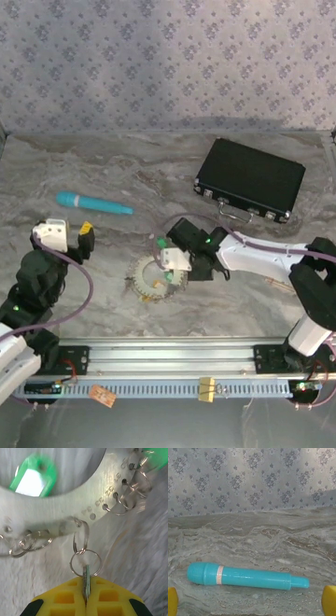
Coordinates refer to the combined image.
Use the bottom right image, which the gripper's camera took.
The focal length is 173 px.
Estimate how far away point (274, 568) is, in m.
0.38
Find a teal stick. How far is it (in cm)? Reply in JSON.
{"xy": [246, 576], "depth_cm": 32.8}
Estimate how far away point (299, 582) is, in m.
0.32
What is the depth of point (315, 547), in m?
0.43
